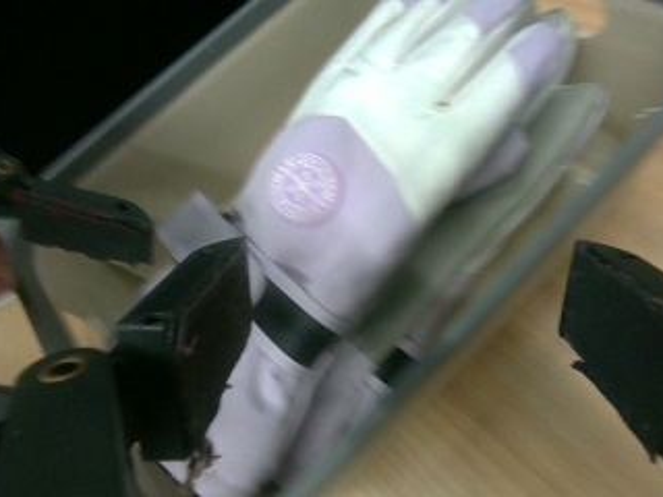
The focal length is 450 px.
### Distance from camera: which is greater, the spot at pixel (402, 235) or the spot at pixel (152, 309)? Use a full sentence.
Comparing the spot at pixel (402, 235) with the spot at pixel (152, 309), the object at greater depth is the spot at pixel (402, 235).

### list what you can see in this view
A pair of gloves in a grey bin, a wood-look surface, and dark gripper parts at the edges.

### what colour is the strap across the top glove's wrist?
The strap is black.

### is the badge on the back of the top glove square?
No, the badge is round.

